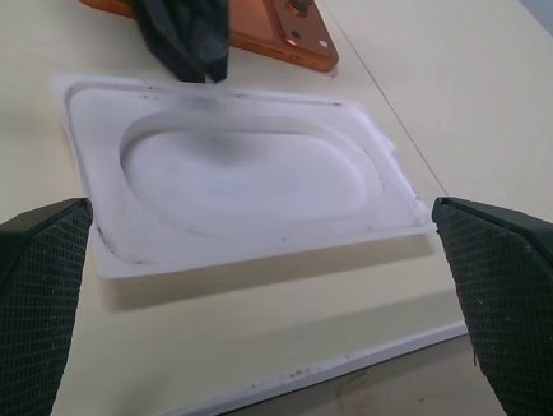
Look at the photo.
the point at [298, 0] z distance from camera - 12 inches
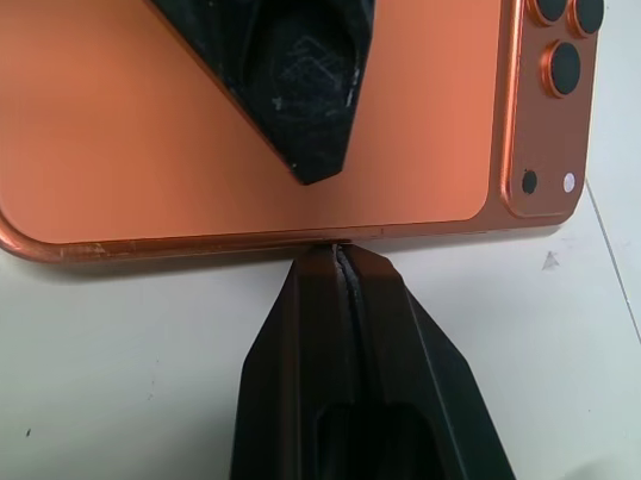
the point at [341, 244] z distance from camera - 4 inches
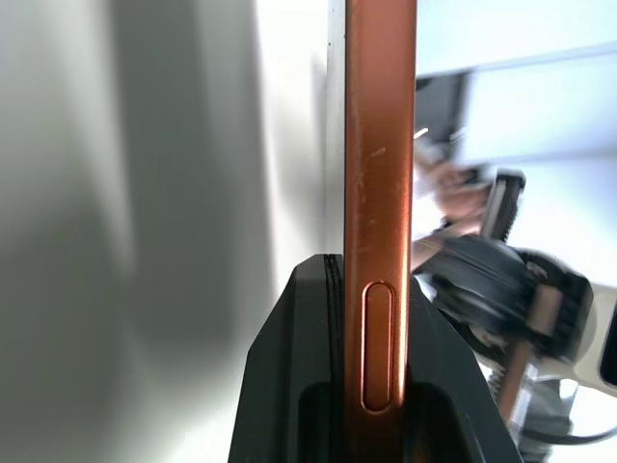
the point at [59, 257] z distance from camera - 3 inches
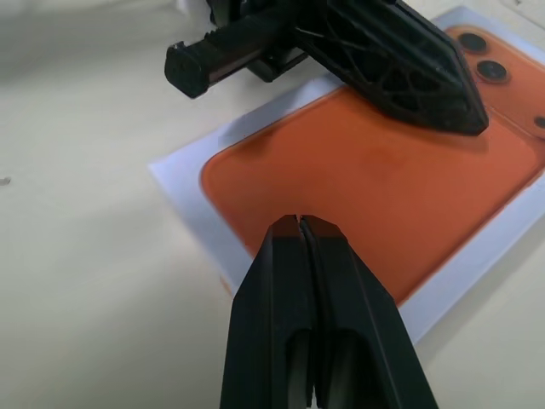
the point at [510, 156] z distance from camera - 5 inches
